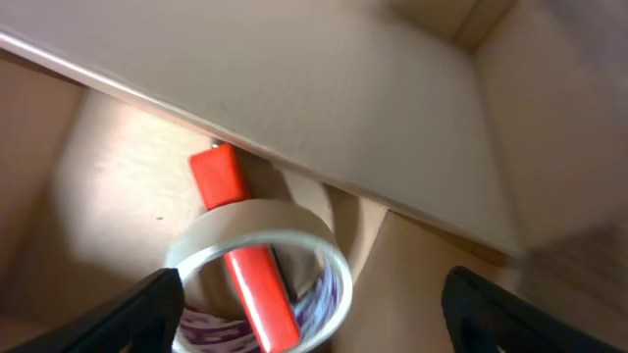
Question: State whether the pale tape roll located at (x=251, y=222) appears left or right of the gripper.
Answer: left

Question: What's the approach-axis offset to the pale tape roll located at (x=251, y=222) from the fingertips?
Answer: 4.2 cm

